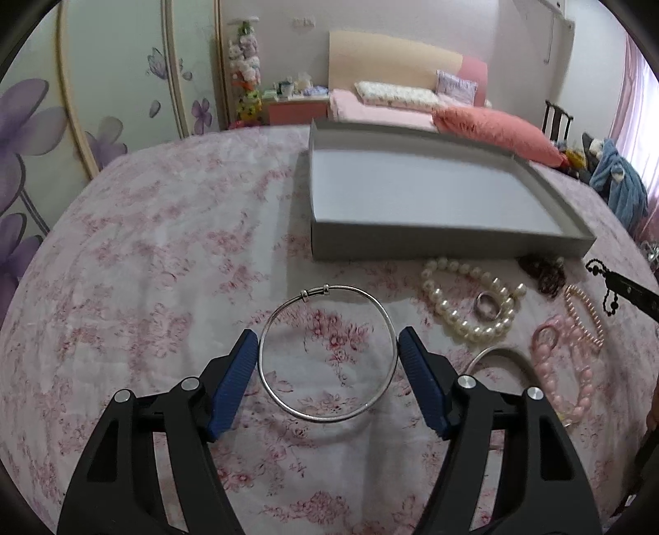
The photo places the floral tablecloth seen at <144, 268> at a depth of 163 mm.
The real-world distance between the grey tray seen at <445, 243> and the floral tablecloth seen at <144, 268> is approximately 226 mm.
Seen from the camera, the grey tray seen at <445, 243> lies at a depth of 162 mm.
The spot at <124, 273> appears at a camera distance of 158 mm.
